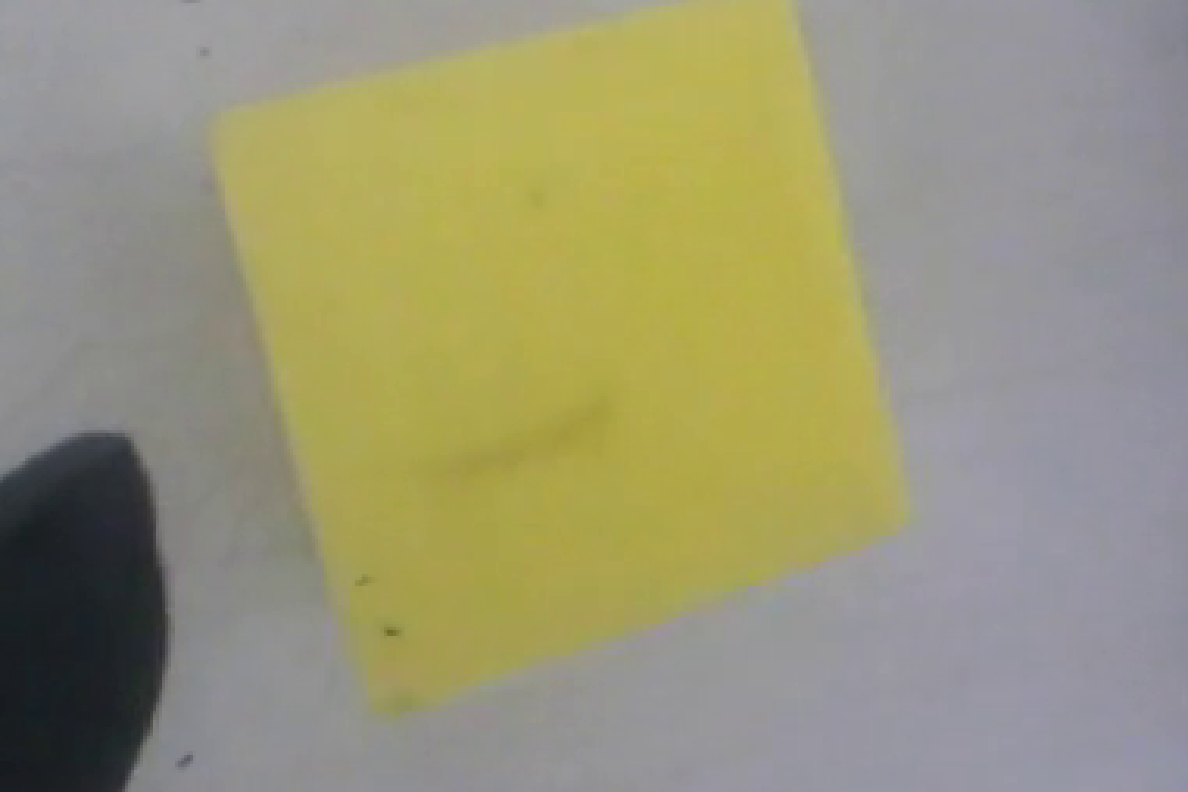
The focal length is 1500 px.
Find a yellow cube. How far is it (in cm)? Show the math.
Location: (553, 272)
Edges: (496, 51), (640, 628)
Size in pixels = √((640 − 496)² + (628 − 51)²) = 595 px
Physical size ≈ 5.9 cm
Depth = focal length × physical size / size in pixels = 1500 × 5.9 / 595 = 14.9 cm
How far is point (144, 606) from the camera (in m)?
0.114
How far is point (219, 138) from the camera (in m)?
0.139
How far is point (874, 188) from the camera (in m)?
0.224
